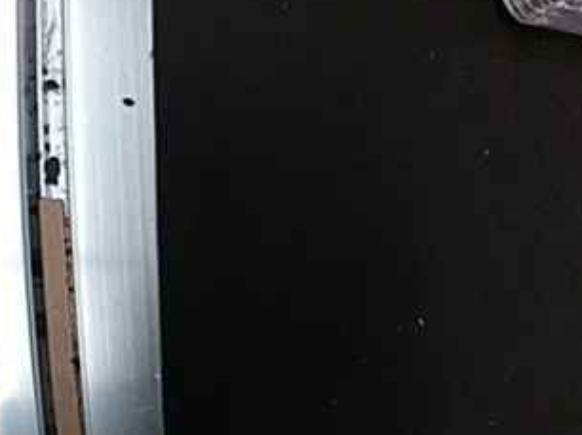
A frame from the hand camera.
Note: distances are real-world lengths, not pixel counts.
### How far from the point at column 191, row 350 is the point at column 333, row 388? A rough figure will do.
3cm

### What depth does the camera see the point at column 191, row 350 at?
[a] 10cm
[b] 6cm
[a] 10cm

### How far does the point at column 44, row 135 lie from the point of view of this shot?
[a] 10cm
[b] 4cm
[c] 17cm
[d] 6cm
[a] 10cm

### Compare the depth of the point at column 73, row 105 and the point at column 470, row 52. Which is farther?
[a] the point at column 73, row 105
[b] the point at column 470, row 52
[b] the point at column 470, row 52

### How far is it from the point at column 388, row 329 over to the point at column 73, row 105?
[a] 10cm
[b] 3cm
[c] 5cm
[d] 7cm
[d] 7cm

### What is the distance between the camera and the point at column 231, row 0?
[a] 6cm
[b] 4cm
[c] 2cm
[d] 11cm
[d] 11cm

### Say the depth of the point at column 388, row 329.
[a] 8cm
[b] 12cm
[b] 12cm

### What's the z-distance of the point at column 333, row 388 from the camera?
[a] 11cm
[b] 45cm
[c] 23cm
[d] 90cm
[a] 11cm

